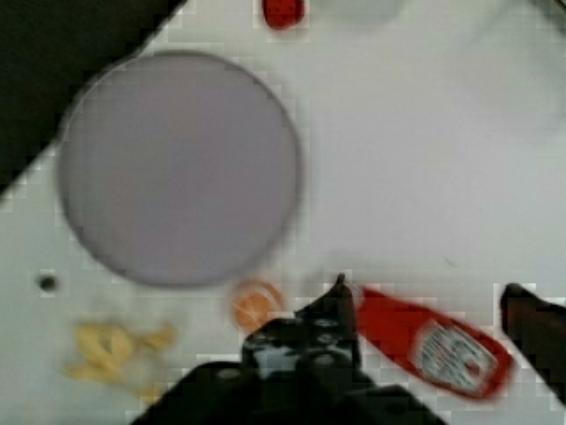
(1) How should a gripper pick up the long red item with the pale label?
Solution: Grip it gently across its narrow width so it isn't squeezed too hard.
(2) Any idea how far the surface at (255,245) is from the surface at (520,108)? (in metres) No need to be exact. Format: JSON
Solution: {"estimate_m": 0.31}
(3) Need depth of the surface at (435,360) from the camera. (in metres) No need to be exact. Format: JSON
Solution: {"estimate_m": 0.53}
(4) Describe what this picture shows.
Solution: A blurry view of a white surface holding a round grey disc and several small red, orange and yellow objects, with a black gripper at the bottom edge.
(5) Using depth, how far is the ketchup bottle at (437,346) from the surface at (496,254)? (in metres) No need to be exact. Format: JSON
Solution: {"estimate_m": 0.12}
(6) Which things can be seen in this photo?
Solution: A round grey disc, a red bottle-like item with a label, a small orange round piece, a yellow irregular object, a small red object, a small dark dot and black gripper parts.
